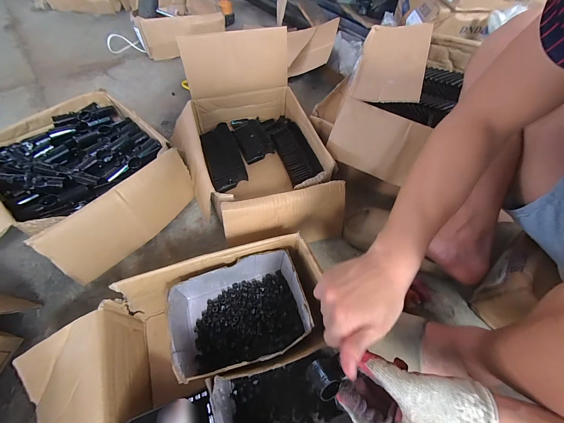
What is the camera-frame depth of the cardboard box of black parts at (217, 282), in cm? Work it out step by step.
Edge pixels: (170, 338), (304, 293)
Actual size parallel to the image plane ≈ 24.1 cm
Apparent size = √((304 − 170)² + (338 − 293)²) = 141 px
Focal length ≈ 250 px
Distance = focal length × actual size / apparent size = 250 × 24.1 / 141 = 42.7 cm
